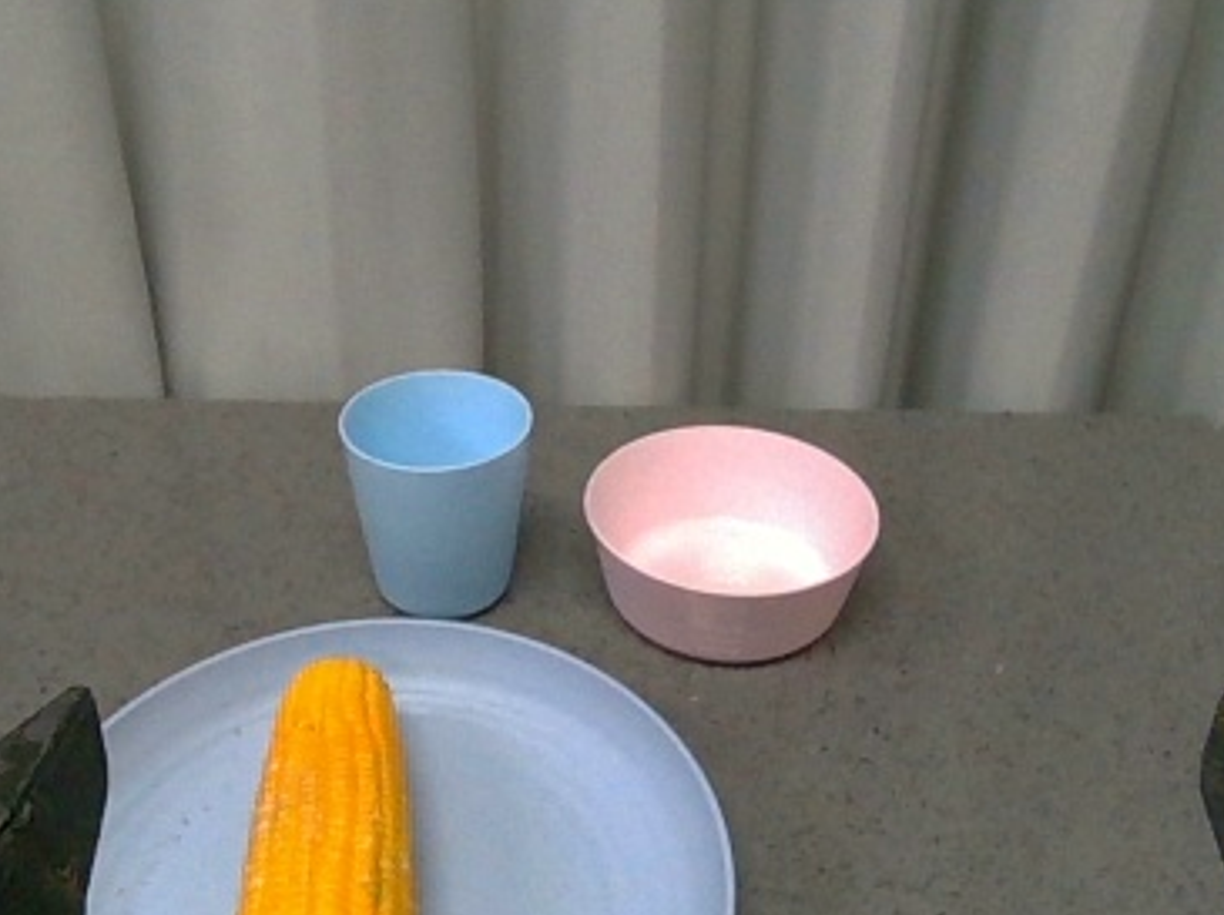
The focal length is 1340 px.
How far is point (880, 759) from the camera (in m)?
0.482
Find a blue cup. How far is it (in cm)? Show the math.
Location: (437, 440)
Opposite edges: (353, 492), (521, 492)
Span in the image = 521 - 353 = 168 px
Real span ~ 6.5 cm
Distance from the camera = focal length * real span / span in the image = 1340 * 6.5 / 168 = 51.8 cm
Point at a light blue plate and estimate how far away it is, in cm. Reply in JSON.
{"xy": [571, 849], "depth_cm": 44.1}
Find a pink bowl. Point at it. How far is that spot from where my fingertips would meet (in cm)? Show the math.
Where the fingertips would meet: at (622, 722), depth ~ 10.0 cm
Pink bowl: at (736, 531), depth ~ 59.5 cm
Ahead = object depth - fingertip depth = 59.5 - 10.0 = 49.5 cm
Right of the fingertips ~ 8.9 cm
Down from the fingertips ~ 2.6 cm
Distance = sqrt(ahead**2 + right**2 + down**2) = sqrt(49.5**2 + 8.9**2 + 2.6**2) = 50.4 cm
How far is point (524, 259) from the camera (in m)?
0.693
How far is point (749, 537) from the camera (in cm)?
59.2
